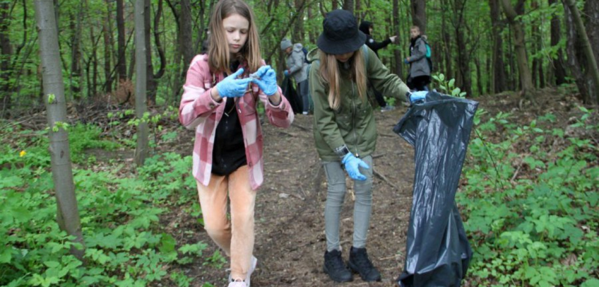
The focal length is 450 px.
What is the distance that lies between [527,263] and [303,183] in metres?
3.04

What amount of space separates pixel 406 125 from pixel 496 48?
14.5 meters

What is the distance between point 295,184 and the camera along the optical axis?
18.3 feet

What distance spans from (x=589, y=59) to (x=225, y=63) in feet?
12.6

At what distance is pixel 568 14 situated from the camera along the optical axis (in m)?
6.17

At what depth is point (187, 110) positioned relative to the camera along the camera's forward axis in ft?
8.49

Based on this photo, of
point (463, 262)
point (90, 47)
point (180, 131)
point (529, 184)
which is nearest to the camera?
point (463, 262)

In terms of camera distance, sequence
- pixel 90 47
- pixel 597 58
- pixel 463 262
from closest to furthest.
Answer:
pixel 463 262 → pixel 597 58 → pixel 90 47

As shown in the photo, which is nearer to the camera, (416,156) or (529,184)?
(416,156)

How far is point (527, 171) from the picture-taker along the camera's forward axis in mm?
4836

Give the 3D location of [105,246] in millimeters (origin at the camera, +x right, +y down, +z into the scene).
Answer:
(-1426, 758, 3299)

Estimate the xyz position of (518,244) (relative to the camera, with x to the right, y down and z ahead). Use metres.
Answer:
(1.52, 0.70, 3.13)

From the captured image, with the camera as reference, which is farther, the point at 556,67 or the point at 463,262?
the point at 556,67

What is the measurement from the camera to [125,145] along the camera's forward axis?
280 inches

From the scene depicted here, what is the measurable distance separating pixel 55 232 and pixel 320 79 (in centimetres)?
201

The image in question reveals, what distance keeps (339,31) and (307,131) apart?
5.10 meters

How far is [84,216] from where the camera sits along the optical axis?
12.6 feet

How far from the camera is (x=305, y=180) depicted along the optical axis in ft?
18.6

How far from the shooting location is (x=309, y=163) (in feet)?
20.4

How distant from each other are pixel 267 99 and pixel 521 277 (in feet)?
6.39

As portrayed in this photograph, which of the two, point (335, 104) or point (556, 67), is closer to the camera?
point (335, 104)

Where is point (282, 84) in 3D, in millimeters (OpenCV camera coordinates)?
(-415, -1405, 10672)

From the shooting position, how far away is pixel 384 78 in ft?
10.2
